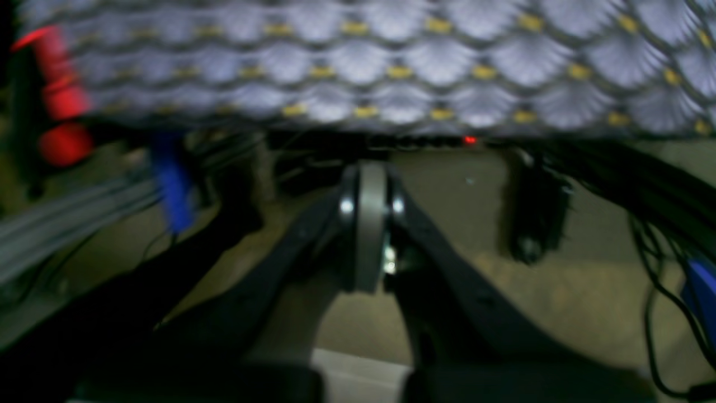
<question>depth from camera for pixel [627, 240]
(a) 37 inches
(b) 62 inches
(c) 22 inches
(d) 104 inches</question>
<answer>a</answer>
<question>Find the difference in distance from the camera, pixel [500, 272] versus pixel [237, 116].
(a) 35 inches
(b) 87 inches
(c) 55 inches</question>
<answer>a</answer>
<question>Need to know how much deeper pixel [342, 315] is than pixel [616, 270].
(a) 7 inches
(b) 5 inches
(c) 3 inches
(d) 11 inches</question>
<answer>d</answer>
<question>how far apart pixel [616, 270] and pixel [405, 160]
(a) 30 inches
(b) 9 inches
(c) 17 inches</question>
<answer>a</answer>
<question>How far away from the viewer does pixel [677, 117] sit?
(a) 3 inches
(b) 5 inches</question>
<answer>b</answer>
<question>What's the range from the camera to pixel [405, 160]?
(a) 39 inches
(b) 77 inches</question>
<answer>a</answer>
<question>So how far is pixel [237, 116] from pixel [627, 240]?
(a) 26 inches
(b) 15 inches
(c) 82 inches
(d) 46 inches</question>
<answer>d</answer>
